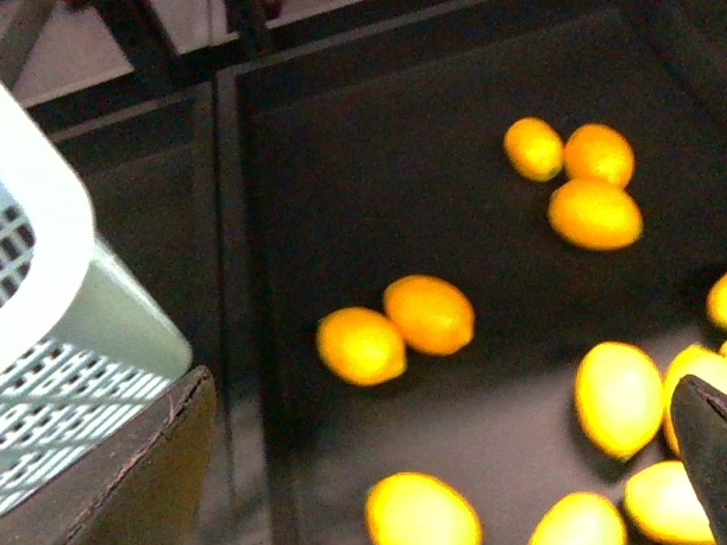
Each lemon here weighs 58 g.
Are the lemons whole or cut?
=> The lemons are whole.
Quick check: fingertips to the lemons at <424, 524>, along the approach axis, how far?
=> For the fingertips to be even with the lemons at <424, 524>, the arm must advance 16.2 cm.
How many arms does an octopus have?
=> Eight arms
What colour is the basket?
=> White
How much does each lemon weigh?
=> 58 g
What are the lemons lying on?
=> A dark flat surface
